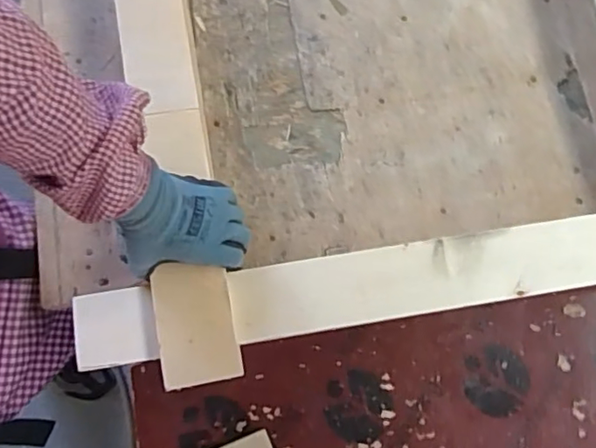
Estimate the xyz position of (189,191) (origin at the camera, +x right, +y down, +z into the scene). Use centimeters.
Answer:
(-10.1, -3.0, 53.2)

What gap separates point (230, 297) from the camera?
1.783 feet

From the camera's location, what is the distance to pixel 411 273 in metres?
0.560

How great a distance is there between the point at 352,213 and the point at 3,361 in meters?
0.395

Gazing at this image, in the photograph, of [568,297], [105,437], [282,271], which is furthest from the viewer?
[105,437]

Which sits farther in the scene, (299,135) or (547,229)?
(299,135)

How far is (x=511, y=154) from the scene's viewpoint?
2.141 feet

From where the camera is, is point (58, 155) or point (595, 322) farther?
point (595, 322)

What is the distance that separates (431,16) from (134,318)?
0.482 metres

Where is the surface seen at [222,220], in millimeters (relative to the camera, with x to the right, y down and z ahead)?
(-71, -4, 542)

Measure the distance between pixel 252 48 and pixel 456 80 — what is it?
241 mm

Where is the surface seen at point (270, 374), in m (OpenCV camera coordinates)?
(-0.028, 0.153, 0.584)

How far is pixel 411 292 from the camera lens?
55.4 centimetres

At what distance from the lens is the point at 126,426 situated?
114.1cm

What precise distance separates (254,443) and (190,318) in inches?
5.52

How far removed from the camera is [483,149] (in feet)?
2.141

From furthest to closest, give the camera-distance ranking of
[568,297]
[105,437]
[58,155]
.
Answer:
1. [105,437]
2. [568,297]
3. [58,155]

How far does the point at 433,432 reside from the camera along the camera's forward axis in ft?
1.889

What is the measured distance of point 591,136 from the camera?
659 millimetres

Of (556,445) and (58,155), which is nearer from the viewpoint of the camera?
(58,155)

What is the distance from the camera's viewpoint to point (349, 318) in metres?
0.547

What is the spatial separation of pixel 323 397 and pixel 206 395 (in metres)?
0.118

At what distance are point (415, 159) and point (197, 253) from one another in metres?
0.272
